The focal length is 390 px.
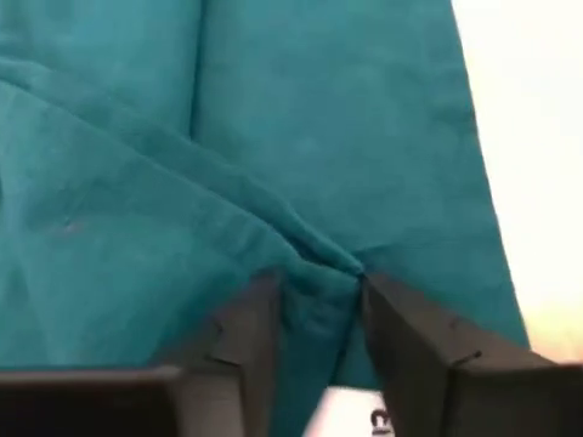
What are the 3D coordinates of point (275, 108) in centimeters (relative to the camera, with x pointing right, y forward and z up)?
(-0.6, 13.2, 3.7)

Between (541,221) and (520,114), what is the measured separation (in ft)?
0.109

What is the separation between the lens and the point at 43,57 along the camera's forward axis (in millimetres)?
147

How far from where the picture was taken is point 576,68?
4.72 inches

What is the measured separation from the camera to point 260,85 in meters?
0.135

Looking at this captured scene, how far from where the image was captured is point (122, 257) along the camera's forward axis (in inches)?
4.83

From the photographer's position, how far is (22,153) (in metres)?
0.135

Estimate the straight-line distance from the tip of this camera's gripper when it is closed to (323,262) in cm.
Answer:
0.9

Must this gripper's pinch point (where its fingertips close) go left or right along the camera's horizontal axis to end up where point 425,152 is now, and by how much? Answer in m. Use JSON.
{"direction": "right", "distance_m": 0.032}

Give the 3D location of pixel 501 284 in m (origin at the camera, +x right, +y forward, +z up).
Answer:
(0.058, 0.109, -0.018)

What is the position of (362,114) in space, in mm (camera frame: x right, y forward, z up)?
(23, 126, 33)

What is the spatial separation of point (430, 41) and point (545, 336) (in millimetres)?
95

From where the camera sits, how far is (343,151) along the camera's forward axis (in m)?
0.125

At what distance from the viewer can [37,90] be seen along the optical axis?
0.140 m

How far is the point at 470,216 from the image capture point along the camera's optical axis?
0.114 metres

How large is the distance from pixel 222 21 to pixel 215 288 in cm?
9.6

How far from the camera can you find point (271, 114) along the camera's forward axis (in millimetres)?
132

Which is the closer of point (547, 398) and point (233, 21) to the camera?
point (547, 398)

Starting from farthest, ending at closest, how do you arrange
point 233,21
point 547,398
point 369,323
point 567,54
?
point 233,21 → point 567,54 → point 369,323 → point 547,398

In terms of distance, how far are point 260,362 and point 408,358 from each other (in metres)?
0.029

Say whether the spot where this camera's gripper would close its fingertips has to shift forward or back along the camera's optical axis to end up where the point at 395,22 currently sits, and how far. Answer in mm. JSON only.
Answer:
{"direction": "forward", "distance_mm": 22}

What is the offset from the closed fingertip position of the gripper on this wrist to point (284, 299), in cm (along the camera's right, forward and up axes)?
(-1.1, 0.4, -0.5)

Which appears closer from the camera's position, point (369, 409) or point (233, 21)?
point (369, 409)

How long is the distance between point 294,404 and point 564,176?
100 millimetres

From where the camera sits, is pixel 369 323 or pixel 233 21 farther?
pixel 233 21

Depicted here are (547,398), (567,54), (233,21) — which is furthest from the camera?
(233,21)

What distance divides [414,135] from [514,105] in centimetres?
3.1
